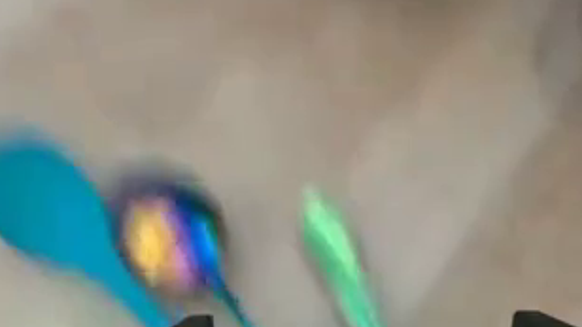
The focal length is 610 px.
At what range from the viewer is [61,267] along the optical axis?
0.207 meters

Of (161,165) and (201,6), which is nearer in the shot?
(161,165)

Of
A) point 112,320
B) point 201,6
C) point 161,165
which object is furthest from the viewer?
point 201,6

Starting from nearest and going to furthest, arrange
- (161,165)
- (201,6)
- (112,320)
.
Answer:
(112,320)
(161,165)
(201,6)

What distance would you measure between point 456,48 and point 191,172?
114 mm

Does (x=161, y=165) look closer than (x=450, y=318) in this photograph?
No

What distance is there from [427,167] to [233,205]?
72 millimetres

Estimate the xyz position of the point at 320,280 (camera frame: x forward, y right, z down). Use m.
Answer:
(0.207, 0.010, 0.040)

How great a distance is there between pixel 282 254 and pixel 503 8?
13.5 cm

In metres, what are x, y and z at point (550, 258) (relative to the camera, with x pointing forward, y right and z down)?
(0.210, 0.091, 0.033)

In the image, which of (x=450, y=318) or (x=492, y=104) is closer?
(x=450, y=318)

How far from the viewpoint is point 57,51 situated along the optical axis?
245 millimetres

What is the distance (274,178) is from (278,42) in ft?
0.189

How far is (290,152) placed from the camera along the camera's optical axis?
227 millimetres

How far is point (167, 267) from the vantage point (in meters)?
0.197

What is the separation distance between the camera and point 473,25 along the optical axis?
24.8 centimetres

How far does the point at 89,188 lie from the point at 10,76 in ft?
0.203

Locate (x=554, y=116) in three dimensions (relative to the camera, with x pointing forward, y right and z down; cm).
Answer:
(23.2, 10.0, -1.8)

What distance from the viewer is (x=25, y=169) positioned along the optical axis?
0.690 ft

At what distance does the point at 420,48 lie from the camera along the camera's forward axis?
24.4 centimetres

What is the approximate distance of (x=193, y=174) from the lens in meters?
0.224

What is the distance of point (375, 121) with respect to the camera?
0.759 feet

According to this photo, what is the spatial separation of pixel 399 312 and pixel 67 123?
14.0cm
